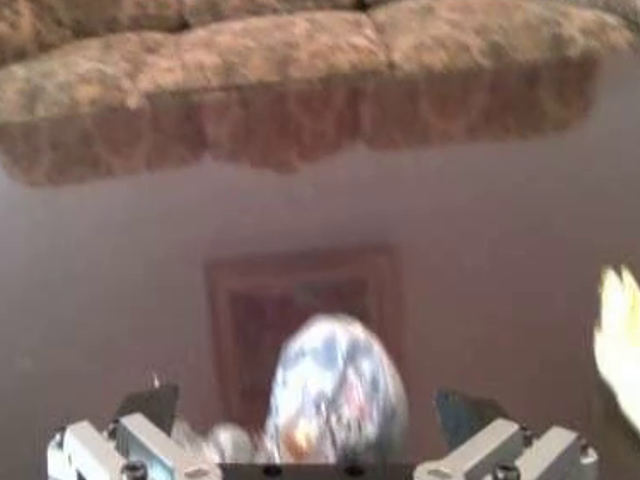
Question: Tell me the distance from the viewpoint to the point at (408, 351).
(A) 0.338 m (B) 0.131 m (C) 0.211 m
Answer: A

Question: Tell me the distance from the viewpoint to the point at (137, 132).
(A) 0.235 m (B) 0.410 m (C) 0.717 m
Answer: C

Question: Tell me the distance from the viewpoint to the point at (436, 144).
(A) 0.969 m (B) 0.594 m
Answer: B

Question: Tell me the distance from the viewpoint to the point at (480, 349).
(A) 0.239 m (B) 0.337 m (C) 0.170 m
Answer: B

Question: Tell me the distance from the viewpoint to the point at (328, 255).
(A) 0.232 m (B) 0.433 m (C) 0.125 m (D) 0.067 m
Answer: B

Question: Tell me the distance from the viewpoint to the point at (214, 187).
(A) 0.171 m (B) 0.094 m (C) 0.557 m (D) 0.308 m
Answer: C

